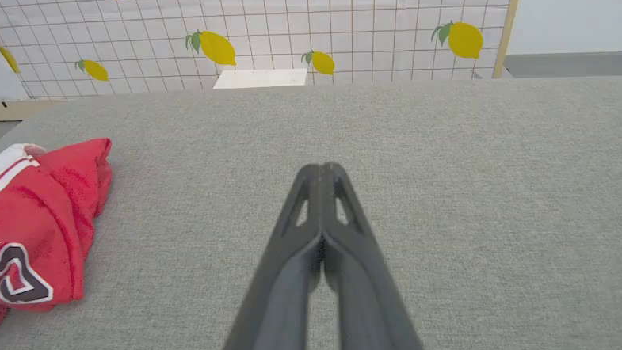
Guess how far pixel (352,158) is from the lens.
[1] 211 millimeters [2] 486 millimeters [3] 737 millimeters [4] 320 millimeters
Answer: 4
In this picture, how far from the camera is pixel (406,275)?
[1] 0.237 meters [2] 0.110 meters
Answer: 1
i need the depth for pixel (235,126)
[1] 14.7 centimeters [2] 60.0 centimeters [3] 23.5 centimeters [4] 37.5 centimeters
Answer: 4
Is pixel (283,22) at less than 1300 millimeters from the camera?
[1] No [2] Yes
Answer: 2
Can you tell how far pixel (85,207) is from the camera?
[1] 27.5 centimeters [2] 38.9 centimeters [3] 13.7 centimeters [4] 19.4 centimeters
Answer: 1
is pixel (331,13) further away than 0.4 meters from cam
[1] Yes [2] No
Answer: 1
